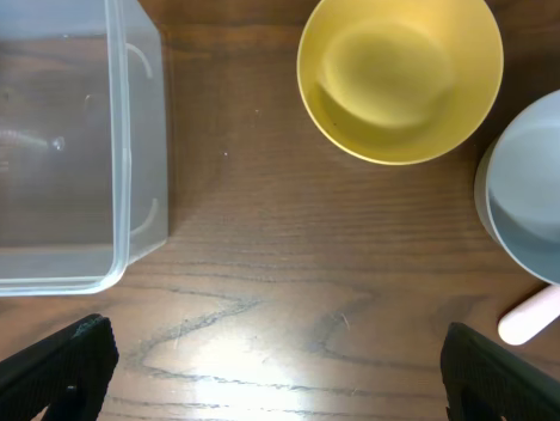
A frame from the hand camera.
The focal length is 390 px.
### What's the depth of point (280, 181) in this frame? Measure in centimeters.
Estimated at 27.9 cm.

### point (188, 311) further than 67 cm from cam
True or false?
false

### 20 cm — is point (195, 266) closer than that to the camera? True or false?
false

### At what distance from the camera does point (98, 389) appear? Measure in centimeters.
Around 8.8 cm.

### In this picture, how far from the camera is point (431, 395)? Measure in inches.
10.9 in or so.

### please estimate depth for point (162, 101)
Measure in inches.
About 11.0 in.

